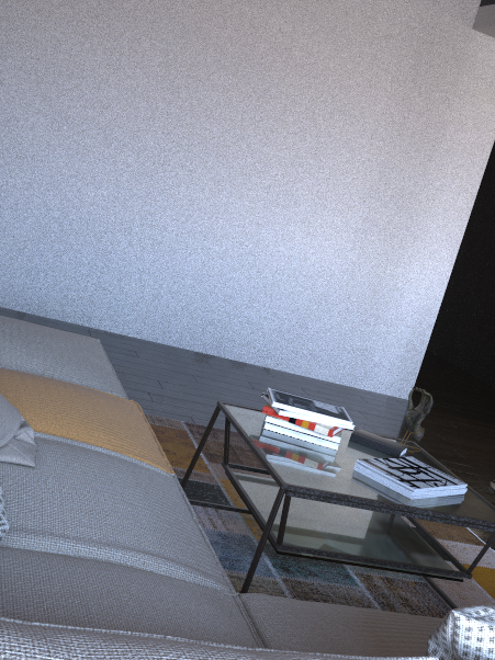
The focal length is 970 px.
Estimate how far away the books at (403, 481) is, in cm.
296.6
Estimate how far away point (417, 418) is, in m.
3.33
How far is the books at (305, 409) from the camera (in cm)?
316.1
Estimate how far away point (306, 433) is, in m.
3.16
